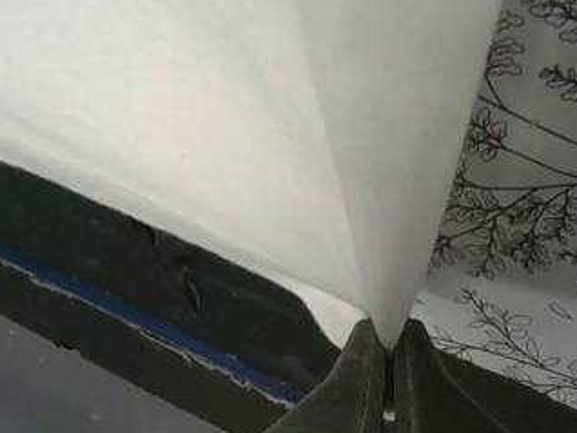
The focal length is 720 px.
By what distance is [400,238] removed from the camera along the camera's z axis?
14.5 cm

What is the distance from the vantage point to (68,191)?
0.779 ft

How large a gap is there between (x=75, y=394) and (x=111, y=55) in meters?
0.258

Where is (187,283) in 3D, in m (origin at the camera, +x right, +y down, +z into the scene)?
(-0.032, 0.022, 0.237)

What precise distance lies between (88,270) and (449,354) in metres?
0.144

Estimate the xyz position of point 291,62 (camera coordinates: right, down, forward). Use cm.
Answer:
(0.1, -2.9, 13.5)

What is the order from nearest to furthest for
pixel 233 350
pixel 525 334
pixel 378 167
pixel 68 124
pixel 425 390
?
pixel 425 390 < pixel 378 167 < pixel 525 334 < pixel 68 124 < pixel 233 350

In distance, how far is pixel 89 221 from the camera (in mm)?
243

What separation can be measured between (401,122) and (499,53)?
0.022 m

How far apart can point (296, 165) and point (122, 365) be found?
0.188 meters

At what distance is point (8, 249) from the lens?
29.2 cm

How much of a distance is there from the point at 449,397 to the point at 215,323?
15.6 centimetres

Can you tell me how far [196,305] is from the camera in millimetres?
242

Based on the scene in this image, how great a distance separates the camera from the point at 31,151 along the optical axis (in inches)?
7.87

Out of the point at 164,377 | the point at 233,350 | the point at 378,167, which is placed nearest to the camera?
the point at 378,167

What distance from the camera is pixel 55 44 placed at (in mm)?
168

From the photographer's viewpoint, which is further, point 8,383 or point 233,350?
point 8,383

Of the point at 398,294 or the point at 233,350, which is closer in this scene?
the point at 398,294

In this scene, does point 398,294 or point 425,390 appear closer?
point 425,390

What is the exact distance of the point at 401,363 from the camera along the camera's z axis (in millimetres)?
114

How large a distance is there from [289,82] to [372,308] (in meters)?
0.049

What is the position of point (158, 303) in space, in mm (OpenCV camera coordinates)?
(-44, 31, 257)

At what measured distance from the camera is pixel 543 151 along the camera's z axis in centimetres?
12.3
